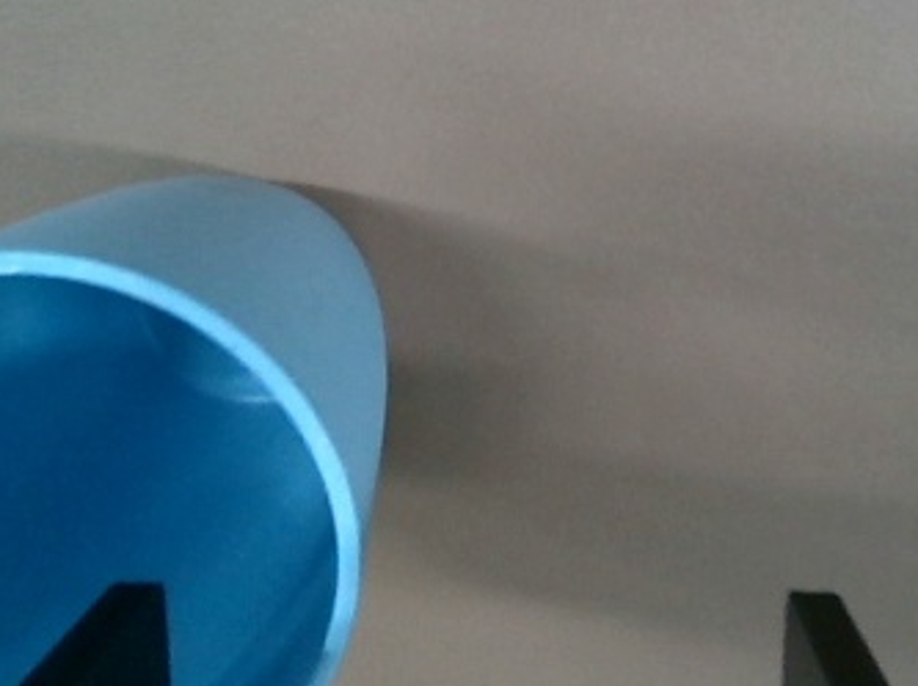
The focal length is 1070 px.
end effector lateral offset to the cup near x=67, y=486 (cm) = left by 7.7
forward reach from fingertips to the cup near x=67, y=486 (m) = 0.029
